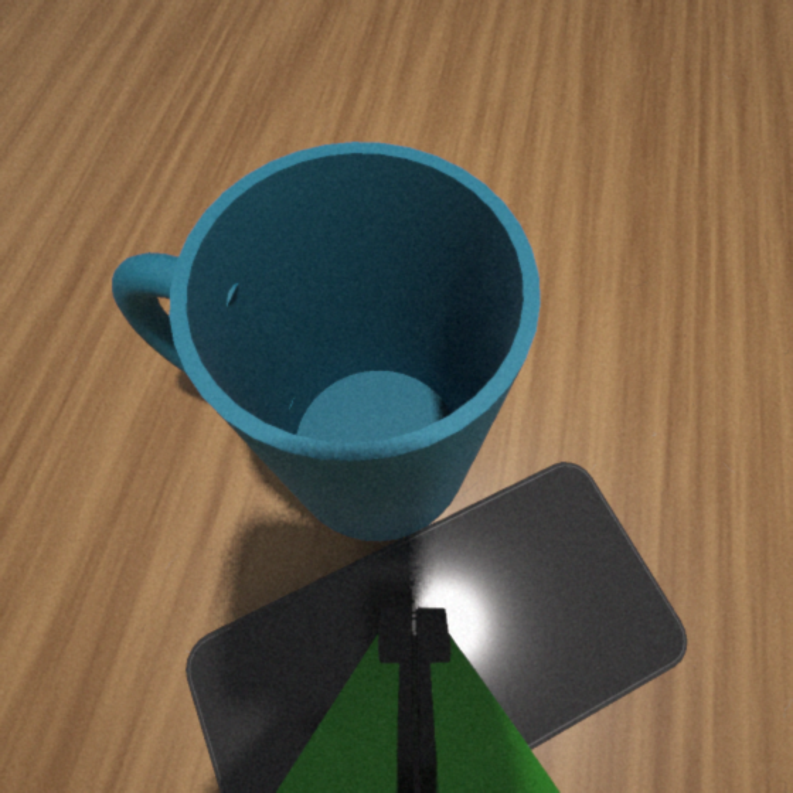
Relative to the camera, the phone at pixel (509, 605) sits at a depth of 17 cm.
To bring the jaws onto the mug at pixel (349, 324) vertically in the wrist view, the gripper should travel 6 cm up.
Of the two candidates, pixel (242, 575) and pixel (789, 567), the one nearest the TCP is pixel (242, 575).
Right now, pixel (258, 392) is 7 cm from the gripper tips.
